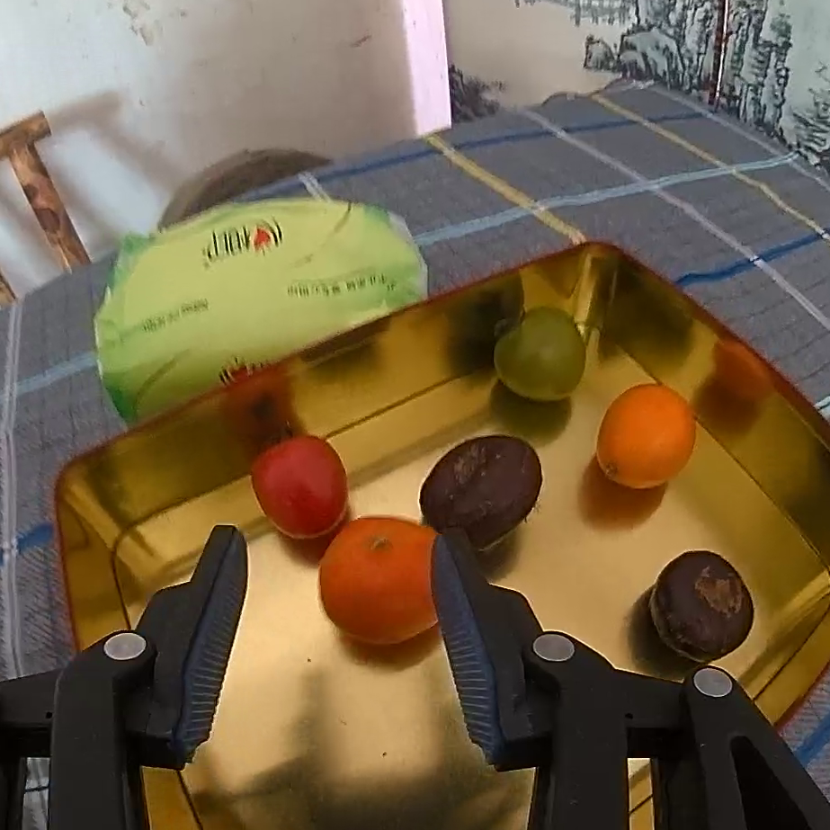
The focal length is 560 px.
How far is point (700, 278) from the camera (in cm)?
25.9
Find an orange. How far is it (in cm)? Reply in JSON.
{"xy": [379, 579], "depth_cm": 14.5}
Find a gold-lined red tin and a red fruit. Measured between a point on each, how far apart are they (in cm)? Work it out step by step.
Gold-lined red tin: pixel (118, 507), depth: about 18.7 cm
Red fruit: pixel (302, 485), depth: about 17.6 cm
Gap across the image: about 6.9 cm
Depth gap = 18.7 - 17.6 = 1.1 cm
Total distance = sqrt(gap across the image^2 + depth gap^2) = sqrt(6.9^2 + 1.1^2) = 7.0 cm
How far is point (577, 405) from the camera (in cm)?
21.5
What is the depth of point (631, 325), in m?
0.213
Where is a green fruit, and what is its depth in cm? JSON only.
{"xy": [540, 354], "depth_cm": 19.8}
